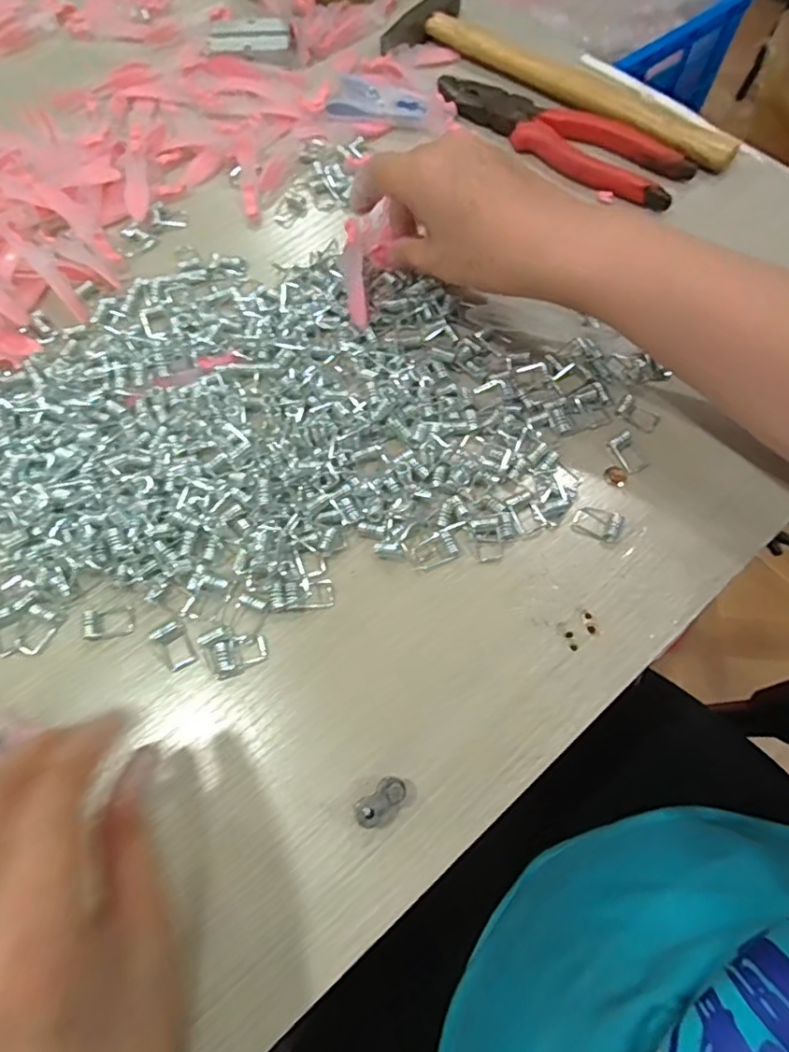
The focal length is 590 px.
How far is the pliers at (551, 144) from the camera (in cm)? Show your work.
Opposite edges: (437, 87), (693, 178)
Actual span across the view ≈ 18.5 cm
Apparent span = sqrt((693 - 437)^2 + (178 - 87)^2) = 272 px
Distance = focal length * actual span / apparent span = 590 * 18.5 / 272 = 40.1 cm
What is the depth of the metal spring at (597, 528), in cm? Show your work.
Opposite edges: (574, 514), (622, 533)
Actual span across the view ≈ 2.6 cm
Apparent span = sqrt((622 - 574)^2 + (533 - 514)^2) = 52 px
Distance = focal length * actual span / apparent span = 590 * 2.6 / 52 = 29.5 cm
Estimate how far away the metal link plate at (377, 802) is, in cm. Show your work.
Opposite edges: (359, 826), (405, 781)
Actual span across the view ≈ 2.7 cm
Apparent span = sqrt((405 - 359)^2 + (826 - 781)^2) = 64 px
Distance = focal length * actual span / apparent span = 590 * 2.7 / 64 = 24.9 cm
